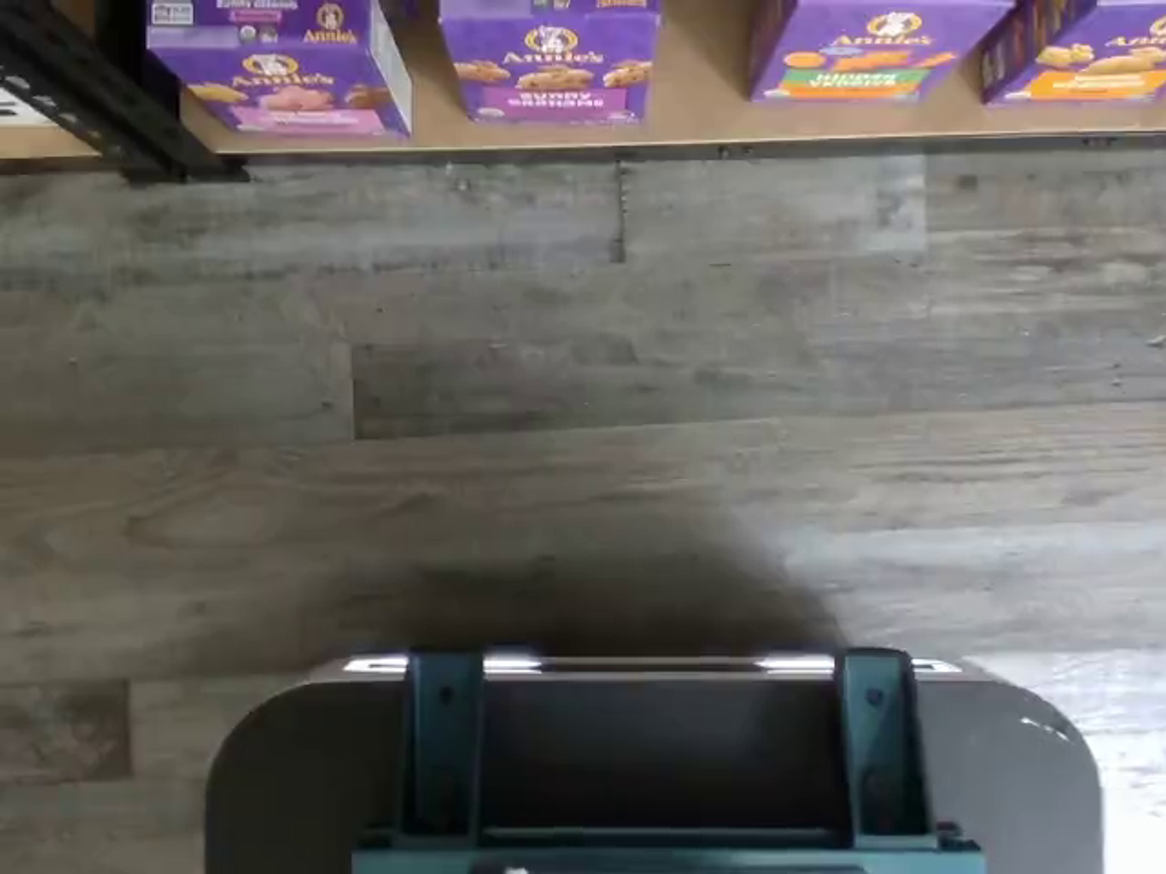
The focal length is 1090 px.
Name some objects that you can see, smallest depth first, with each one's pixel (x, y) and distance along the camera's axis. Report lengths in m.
- purple snack box: [266, 66]; 0.716 m
- purple snack box: [514, 60]; 0.753 m
- purple snack box: [1046, 50]; 0.766 m
- purple snack box: [804, 50]; 0.772 m

